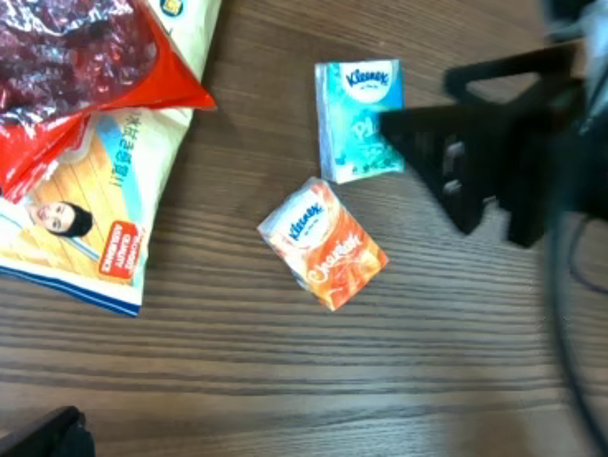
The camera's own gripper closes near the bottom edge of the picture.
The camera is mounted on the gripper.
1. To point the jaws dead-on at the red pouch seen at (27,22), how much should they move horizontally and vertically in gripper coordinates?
139mm to the left, 59mm up
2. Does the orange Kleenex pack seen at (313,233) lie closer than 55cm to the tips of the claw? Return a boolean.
True
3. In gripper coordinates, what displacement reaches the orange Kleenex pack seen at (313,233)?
28mm to the left, 66mm down, 229mm forward
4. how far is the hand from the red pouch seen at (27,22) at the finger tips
Around 227mm
